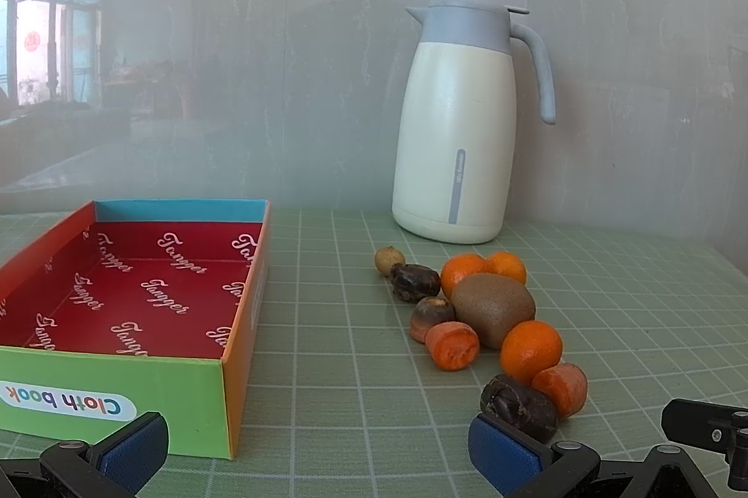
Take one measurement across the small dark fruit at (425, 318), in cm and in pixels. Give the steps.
True size ~ 3.2 cm
Opposite edges: (409, 331), (449, 301)
Size in pixels = sqrt((449 - 409)**2 + (331 - 301)**2) = 50 px
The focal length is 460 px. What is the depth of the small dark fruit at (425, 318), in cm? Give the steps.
Depth = focal length * true size / size in pixels = 460 * 3.2 / 50 = 29.4 cm
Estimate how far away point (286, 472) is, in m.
0.20
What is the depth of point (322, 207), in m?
0.58
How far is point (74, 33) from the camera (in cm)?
46.0
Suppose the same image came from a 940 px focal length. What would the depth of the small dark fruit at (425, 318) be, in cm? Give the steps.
Depth = focal length * true size / size in pixels = 940 * 3.2 / 50 = 60.2 cm
